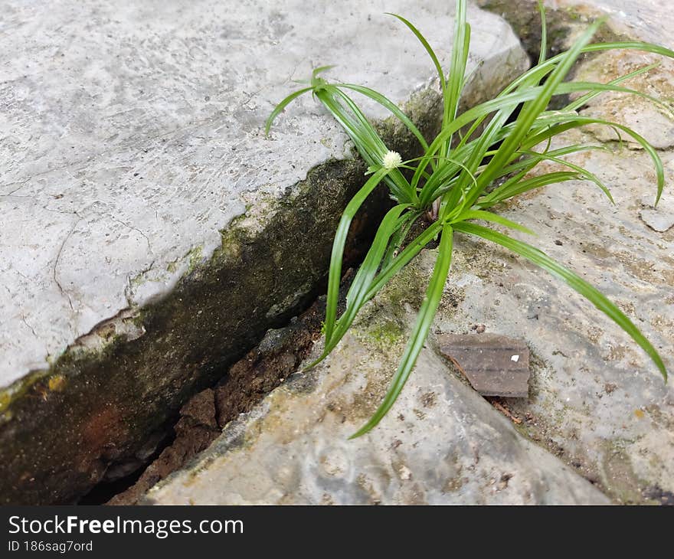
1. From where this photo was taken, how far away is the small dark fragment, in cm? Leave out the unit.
37.0
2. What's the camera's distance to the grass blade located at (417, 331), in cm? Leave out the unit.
32.1
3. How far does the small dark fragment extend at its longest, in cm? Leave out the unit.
4.8
